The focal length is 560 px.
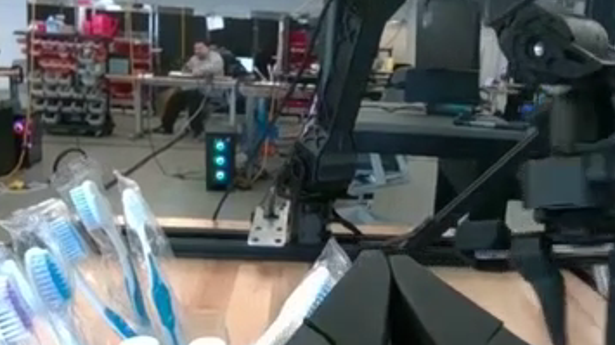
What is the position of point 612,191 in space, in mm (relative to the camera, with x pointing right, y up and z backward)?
(215, -13, -383)

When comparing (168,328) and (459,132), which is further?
(459,132)

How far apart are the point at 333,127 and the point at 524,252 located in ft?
1.08

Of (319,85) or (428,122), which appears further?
(428,122)

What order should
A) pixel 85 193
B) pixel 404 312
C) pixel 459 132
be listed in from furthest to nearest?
pixel 459 132
pixel 85 193
pixel 404 312

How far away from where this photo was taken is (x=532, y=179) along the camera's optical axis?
16.10 inches

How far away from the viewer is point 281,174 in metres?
0.77

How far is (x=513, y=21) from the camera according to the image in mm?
465

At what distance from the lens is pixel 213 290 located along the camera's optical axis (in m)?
0.65

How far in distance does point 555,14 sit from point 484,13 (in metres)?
0.07

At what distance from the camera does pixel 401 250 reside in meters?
0.77

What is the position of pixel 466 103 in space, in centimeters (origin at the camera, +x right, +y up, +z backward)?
(36.8, 16.0, -127.7)

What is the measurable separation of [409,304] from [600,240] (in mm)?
369

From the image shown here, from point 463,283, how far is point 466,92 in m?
0.66

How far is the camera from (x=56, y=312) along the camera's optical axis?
10.35 inches

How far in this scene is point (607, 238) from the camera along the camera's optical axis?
0.39 meters

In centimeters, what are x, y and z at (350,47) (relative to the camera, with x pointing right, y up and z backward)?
(5.1, 14.4, -65.0)

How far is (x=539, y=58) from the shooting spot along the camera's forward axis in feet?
1.44

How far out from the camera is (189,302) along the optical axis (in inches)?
24.39

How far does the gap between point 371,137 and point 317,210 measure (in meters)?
0.35

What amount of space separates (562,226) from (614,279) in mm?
52

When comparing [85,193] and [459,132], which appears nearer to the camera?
[85,193]

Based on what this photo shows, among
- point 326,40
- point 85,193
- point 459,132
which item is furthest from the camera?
point 459,132
